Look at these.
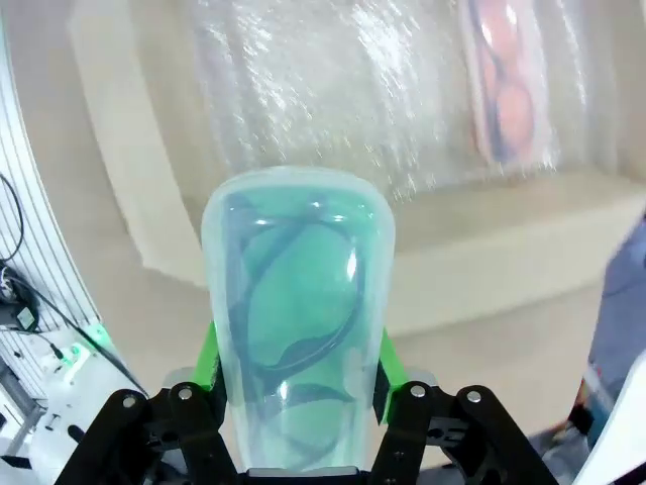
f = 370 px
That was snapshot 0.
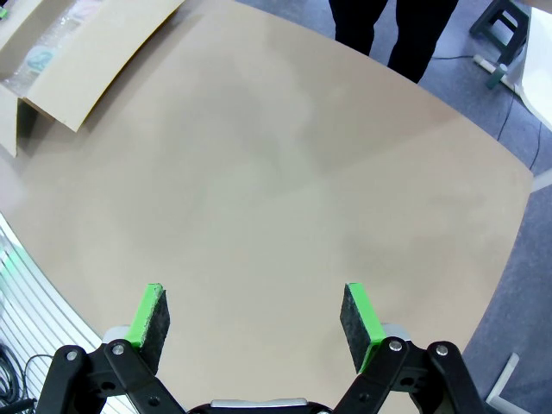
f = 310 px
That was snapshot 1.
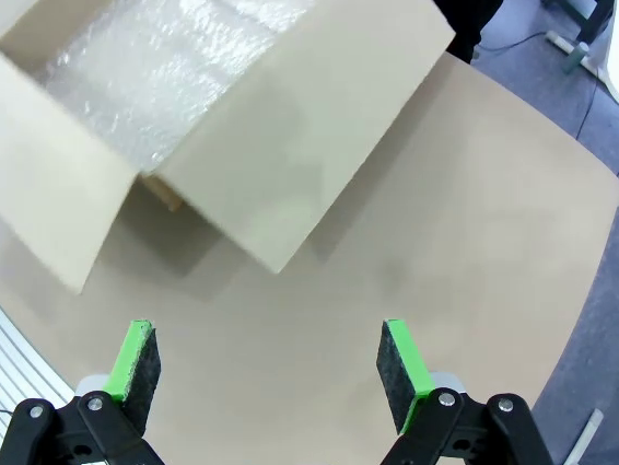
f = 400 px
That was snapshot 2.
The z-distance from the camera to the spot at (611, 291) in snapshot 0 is 141.7 cm.
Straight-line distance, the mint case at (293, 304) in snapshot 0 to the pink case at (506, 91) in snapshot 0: 25.0 cm.
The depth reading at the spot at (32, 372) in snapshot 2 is 38.1 cm.
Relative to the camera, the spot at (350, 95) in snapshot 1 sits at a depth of 43.9 cm.
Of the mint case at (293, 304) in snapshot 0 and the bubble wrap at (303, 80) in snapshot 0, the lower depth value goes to the mint case.
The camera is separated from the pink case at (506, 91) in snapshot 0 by 24.7 cm.
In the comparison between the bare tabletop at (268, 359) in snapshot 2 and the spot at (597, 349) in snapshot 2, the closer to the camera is the bare tabletop at (268, 359) in snapshot 2.
